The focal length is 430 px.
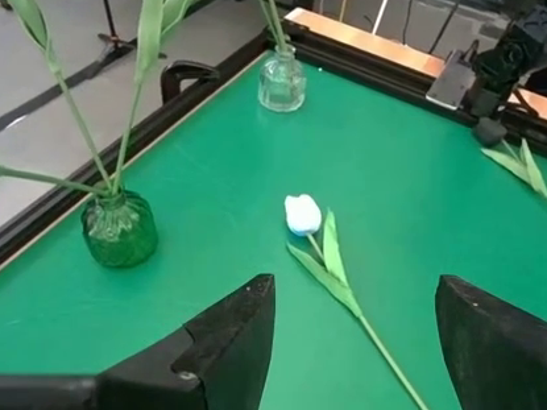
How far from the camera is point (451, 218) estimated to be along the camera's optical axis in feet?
1.654

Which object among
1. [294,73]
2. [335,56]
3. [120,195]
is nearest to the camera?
[120,195]

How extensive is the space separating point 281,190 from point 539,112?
0.475 meters

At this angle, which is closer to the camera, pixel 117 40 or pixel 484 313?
pixel 484 313

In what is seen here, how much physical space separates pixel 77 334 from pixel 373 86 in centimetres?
53.5

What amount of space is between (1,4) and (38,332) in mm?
2617

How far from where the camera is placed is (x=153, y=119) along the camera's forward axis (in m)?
0.556

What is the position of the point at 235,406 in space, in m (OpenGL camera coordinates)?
(-0.006, -0.034, -0.071)

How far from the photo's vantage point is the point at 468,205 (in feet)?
1.712

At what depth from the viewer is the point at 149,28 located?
308 mm

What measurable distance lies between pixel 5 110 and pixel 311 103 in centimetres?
167.7

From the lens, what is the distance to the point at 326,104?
63.7 centimetres

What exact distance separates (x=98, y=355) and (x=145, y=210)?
0.136 meters

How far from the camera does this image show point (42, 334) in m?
0.375

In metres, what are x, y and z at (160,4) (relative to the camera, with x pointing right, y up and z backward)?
(-0.079, 0.140, -0.310)

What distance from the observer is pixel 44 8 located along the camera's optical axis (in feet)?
7.878

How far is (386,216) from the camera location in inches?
19.58

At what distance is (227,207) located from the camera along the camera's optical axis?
1.602 ft

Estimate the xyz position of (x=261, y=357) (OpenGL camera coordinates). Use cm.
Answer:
(-0.2, -3.3, -9.0)

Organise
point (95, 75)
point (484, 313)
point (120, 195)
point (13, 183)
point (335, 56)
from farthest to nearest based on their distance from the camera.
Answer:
point (95, 75) > point (13, 183) > point (335, 56) > point (120, 195) > point (484, 313)

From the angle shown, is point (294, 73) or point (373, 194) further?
point (294, 73)

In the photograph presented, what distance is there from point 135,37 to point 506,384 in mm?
2521

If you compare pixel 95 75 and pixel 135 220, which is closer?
pixel 135 220
